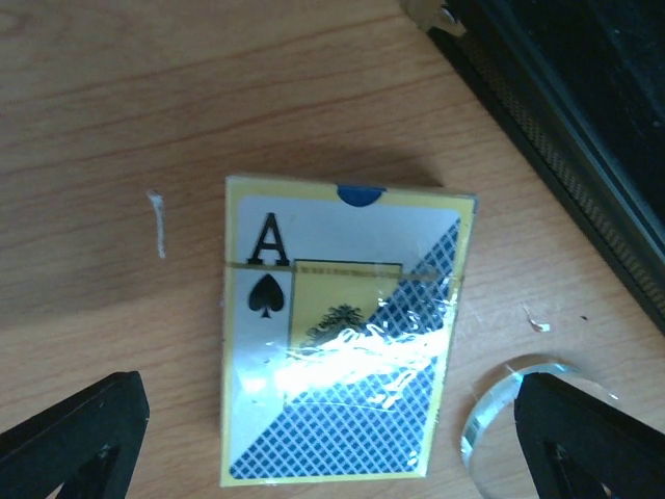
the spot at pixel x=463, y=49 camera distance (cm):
10.4
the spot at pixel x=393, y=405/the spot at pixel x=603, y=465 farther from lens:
spot at pixel x=393, y=405
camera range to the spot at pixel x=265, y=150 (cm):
11.5
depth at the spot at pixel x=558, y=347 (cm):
14.7
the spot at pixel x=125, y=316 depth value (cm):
12.1
